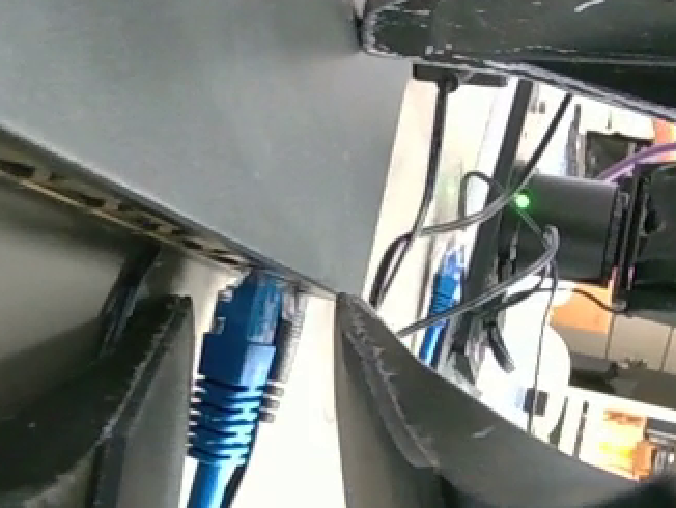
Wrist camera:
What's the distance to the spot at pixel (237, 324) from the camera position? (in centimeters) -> 14.3 centimeters
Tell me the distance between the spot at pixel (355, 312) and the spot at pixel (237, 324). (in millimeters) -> 23 millimeters
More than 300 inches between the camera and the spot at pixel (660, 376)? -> no
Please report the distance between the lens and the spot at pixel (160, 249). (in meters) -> 0.142 meters
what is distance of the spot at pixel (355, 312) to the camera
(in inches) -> 5.3 inches
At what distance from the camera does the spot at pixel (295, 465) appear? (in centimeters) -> 24.5 centimeters
